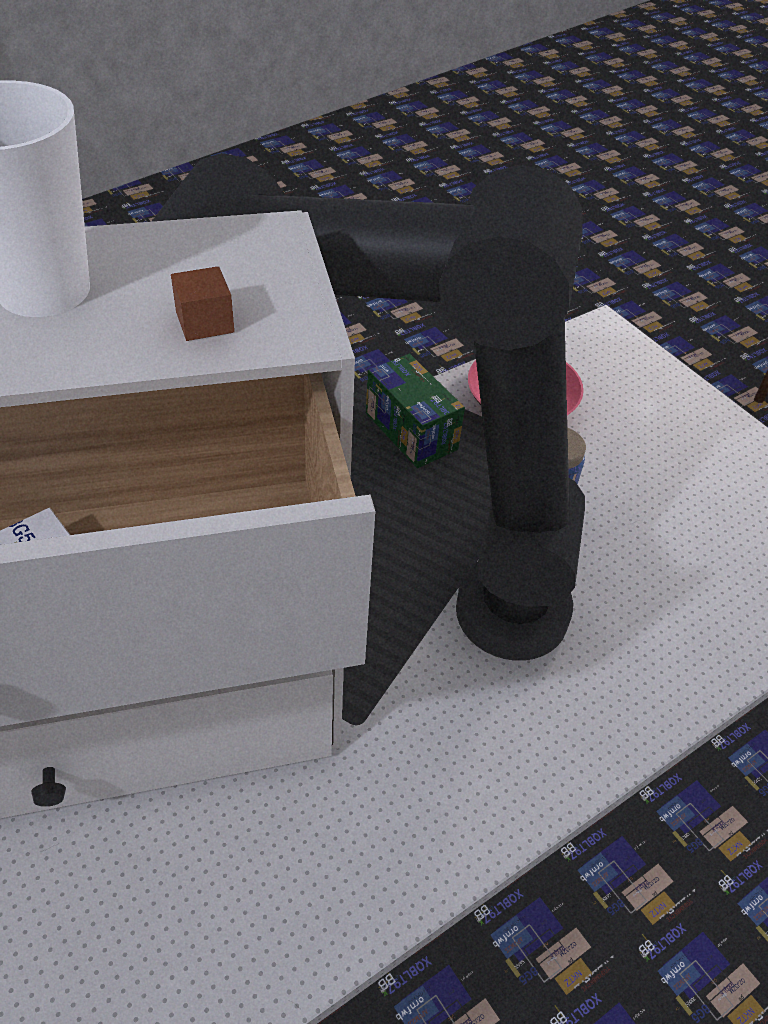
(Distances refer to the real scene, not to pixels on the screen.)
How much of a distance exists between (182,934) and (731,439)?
91.1 centimetres

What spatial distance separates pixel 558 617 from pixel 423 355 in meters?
1.871

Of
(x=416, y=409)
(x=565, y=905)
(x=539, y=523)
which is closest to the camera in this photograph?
(x=539, y=523)

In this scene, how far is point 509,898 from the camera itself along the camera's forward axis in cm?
171.8

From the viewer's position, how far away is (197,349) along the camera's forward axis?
537 millimetres

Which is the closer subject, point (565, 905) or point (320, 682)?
point (320, 682)

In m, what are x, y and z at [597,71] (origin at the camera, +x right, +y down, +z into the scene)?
(0.972, -2.006, 4.163)

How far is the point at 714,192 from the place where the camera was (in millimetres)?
3496

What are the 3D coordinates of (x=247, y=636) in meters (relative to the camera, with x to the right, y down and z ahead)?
(-0.080, 0.073, 0.534)

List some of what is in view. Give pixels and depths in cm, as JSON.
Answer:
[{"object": "block", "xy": [203, 303], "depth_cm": 52.5}]

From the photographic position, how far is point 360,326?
2.837 meters

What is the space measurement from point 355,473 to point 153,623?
2.195 ft

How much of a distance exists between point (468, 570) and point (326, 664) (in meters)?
0.466

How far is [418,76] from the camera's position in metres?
3.982

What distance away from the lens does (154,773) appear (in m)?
0.837

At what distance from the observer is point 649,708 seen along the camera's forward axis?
0.957 metres

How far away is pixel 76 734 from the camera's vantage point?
0.757 meters

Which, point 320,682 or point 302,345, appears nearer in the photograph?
point 302,345
